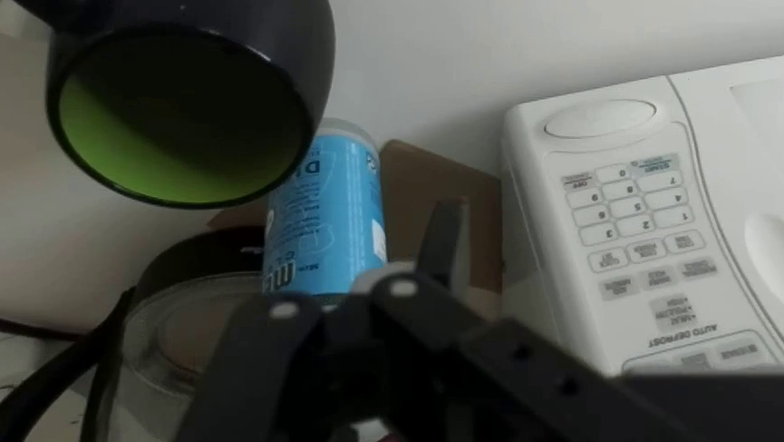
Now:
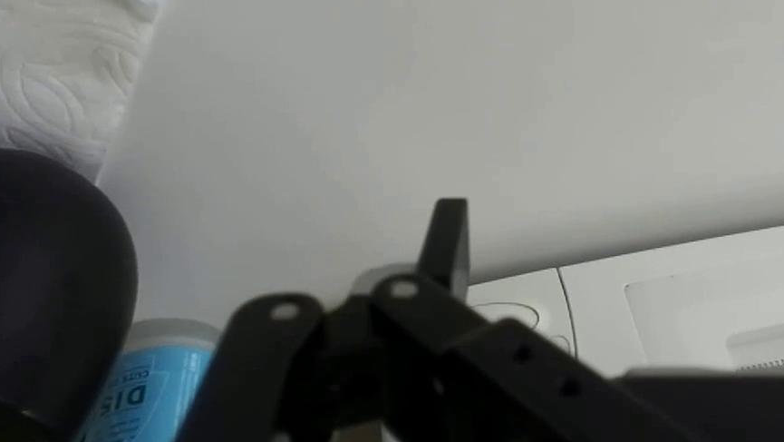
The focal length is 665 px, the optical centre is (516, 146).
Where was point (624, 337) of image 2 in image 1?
[733, 123]
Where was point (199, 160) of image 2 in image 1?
out of view
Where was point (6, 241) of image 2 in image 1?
out of view
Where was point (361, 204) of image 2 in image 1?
[501, 4]
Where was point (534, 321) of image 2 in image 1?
[654, 110]
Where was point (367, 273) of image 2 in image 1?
[499, 78]
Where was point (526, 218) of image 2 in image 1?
[639, 29]
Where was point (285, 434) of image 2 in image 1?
on the gripper
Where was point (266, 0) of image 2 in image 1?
out of view
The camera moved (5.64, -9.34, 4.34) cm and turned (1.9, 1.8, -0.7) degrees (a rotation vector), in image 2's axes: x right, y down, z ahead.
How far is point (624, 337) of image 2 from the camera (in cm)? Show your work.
Match in image 1: (733, 123)
Lens distortion: small
Corrected for the turn = (733, 123) rotated by (-1.9, -1.8, 0.7) degrees = (710, 148)
Disparity in y = 148 - 337 = -189 px
Pixels from centre = 148 - 146 = 2 px
Depth = (focal length * move down - pixels from centre * move ahead) / disparity = (665 * (-9.34) - 2 * 4.34) / (-189) = (-6211.1 - 8.68) / (-189) = -6219.78 / (-189) = 32.9 cm
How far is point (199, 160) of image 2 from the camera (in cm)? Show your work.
Match in image 1: out of view, so can't triangulate
Depth ≈ 28.3 cm
